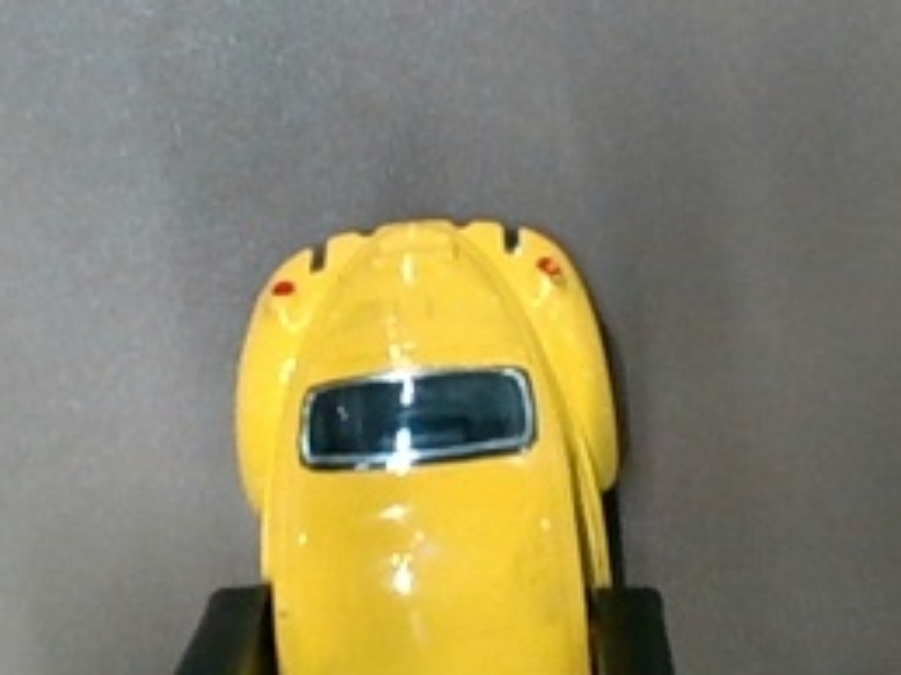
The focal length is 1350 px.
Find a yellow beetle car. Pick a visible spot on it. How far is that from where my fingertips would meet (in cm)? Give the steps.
Where the fingertips would meet: pixel (438, 652), depth ~ 16.4 cm
Yellow beetle car: pixel (429, 436), depth ~ 15.5 cm
Forward = object depth - fingertip depth = 15.5 - 16.4 = -0.9 cm
Right of the fingertips ~ 0.0 cm
Down from the fingertips ~ -2.8 cm
Total distance = sqrt(forward**2 + right**2 + down**2) = sqrt((-0.9)**2 + 0.0**2 + (-2.8)**2) = 2.9 cm
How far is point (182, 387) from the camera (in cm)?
18.3
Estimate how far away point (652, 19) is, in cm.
18.4
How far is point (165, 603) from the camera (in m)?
0.183
